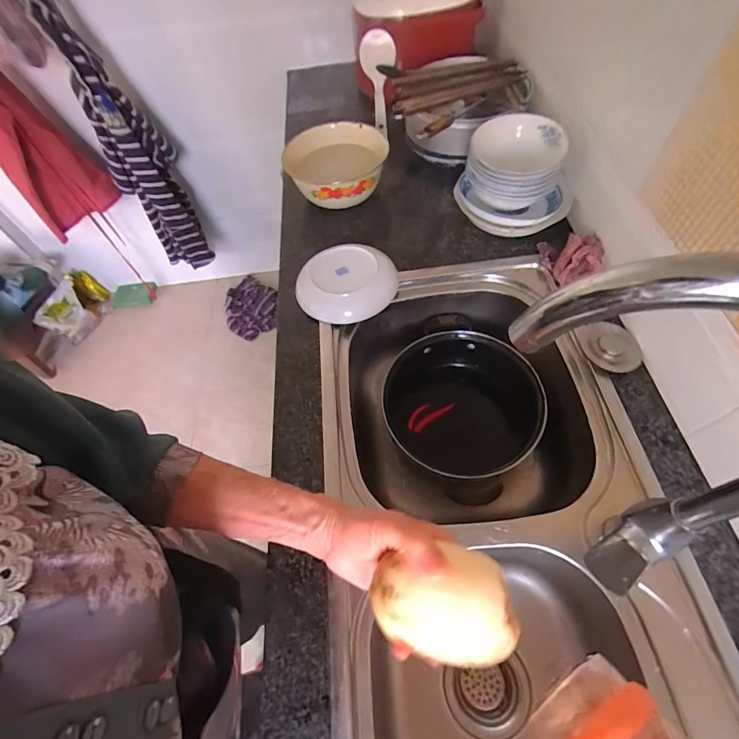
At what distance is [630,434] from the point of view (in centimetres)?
51.7

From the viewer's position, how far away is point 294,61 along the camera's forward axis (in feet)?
4.459

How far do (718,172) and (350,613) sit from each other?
61.9 cm

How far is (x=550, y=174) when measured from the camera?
0.636 meters

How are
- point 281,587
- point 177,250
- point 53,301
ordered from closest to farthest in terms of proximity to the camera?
point 281,587 → point 177,250 → point 53,301

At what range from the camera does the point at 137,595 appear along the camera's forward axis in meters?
0.210

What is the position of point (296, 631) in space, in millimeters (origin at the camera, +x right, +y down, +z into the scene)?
(-81, 288, 429)

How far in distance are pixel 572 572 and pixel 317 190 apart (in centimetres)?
73.4

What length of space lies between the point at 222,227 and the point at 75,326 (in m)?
0.691

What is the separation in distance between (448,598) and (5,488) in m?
0.241

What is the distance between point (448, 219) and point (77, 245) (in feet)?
4.752

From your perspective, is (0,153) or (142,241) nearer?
(0,153)

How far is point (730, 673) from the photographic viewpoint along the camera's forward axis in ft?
1.252

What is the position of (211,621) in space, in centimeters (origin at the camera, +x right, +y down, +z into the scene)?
(-13.9, 22.1, 34.4)

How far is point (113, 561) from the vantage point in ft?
0.663

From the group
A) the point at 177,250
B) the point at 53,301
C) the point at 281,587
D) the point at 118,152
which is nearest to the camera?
the point at 281,587

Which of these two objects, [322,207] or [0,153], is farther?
[0,153]

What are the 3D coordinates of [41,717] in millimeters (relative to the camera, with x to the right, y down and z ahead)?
(-142, 151, 169)

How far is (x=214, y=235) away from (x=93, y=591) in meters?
1.615

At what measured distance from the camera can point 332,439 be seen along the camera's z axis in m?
0.536

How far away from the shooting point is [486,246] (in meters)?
0.700

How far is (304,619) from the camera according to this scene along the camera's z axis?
1.426 feet

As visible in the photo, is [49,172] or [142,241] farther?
[142,241]
